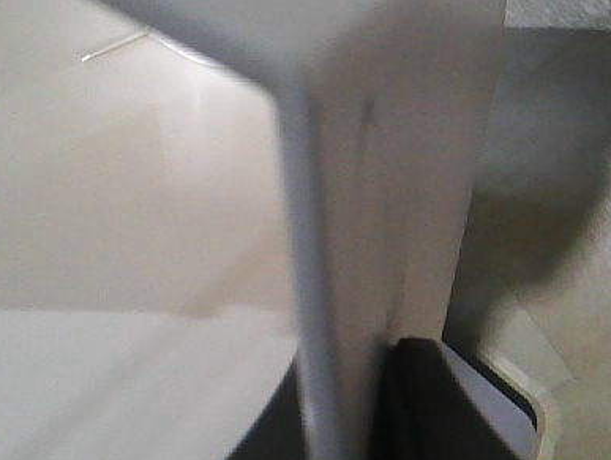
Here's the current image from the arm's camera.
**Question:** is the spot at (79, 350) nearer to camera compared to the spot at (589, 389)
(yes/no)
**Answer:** Yes.

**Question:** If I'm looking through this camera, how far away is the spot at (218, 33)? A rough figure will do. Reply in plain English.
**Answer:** I'd estimate 0.07 m.

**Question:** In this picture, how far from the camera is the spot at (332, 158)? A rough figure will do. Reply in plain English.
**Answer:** About 0.08 m from the camera.

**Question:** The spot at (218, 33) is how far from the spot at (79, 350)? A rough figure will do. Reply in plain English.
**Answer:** Looks like 0.25 m.

